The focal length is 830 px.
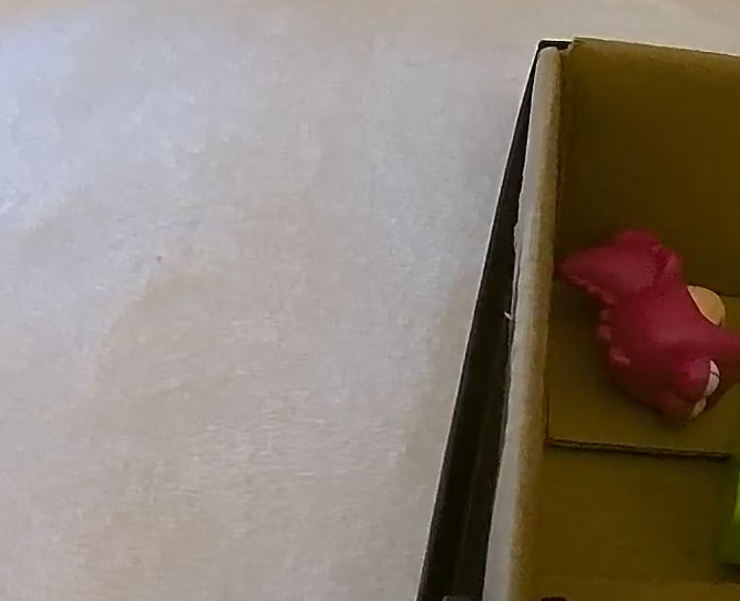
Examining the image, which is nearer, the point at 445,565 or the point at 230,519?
the point at 445,565

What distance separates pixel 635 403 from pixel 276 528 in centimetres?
11.0

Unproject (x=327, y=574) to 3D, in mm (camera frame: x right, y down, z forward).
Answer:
(-13, 76, 223)

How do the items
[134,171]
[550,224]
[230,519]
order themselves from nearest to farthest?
[550,224], [230,519], [134,171]

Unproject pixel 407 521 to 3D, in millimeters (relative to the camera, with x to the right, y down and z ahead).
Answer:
(10, 63, 230)

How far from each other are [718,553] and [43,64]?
1.442 ft

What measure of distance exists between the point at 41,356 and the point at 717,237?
243 mm

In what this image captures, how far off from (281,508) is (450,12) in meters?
0.277

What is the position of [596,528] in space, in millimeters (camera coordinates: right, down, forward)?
(58, 59, 202)

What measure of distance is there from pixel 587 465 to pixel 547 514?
0.063 feet

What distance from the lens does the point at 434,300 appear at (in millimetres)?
283

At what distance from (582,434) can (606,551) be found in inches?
1.41

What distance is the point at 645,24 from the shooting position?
0.386m

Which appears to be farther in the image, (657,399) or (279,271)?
(279,271)

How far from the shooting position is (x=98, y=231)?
34.1cm

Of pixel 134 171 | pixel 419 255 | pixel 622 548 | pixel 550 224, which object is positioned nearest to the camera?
pixel 550 224

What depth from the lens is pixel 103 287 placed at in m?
0.318

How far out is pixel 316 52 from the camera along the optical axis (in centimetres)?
40.2

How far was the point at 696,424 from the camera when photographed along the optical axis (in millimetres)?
216

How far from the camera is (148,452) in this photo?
26.1cm

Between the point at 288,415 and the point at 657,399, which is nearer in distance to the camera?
the point at 657,399

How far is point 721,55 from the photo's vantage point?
19.9cm

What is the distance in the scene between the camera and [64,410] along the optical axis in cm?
28.0
